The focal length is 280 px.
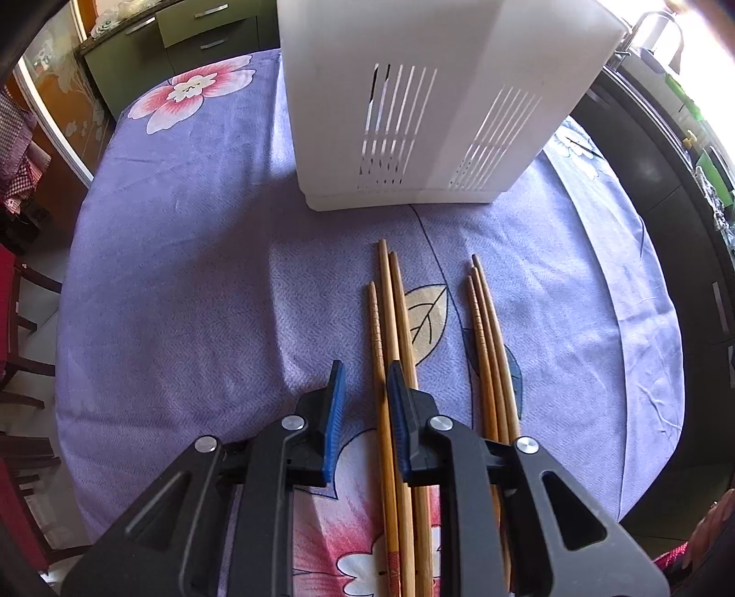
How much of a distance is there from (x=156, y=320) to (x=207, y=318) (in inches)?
1.40

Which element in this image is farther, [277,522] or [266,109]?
[266,109]

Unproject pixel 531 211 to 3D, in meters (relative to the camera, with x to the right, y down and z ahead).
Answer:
(0.126, -0.067, 0.181)

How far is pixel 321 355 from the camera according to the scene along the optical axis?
0.13 m

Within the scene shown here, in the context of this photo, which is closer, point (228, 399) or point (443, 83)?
point (443, 83)

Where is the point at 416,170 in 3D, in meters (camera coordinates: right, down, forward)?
(0.026, -0.067, 0.133)

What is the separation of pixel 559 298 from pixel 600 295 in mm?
54

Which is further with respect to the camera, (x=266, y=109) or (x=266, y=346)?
(x=266, y=109)

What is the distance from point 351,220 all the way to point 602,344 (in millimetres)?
200

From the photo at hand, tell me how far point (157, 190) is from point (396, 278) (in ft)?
0.61

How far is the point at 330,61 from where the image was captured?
68 millimetres

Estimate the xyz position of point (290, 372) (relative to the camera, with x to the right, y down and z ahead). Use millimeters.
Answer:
(-36, 34, 129)

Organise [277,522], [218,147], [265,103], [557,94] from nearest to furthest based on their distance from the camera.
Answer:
[277,522] < [557,94] < [218,147] < [265,103]

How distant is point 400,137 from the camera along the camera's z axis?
10.9 cm

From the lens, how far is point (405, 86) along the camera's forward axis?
0.08m

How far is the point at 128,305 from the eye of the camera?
129mm

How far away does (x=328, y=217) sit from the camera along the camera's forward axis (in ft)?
0.52

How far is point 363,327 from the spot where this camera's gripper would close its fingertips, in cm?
2.4

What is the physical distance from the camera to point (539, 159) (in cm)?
20.6

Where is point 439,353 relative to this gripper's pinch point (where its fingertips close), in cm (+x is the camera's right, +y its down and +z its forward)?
(3.9, -0.7, 1.0)

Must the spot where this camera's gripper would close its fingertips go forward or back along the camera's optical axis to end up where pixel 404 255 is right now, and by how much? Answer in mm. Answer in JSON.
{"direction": "forward", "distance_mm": 26}

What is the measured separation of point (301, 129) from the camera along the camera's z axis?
0.10 meters

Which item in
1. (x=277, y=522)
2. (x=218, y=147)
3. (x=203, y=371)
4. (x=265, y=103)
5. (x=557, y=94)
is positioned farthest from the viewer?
(x=265, y=103)

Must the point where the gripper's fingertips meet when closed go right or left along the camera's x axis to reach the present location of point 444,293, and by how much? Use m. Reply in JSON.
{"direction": "right", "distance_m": 0.044}

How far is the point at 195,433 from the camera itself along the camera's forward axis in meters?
0.11

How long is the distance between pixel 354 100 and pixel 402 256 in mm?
89

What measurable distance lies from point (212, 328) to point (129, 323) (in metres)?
0.06
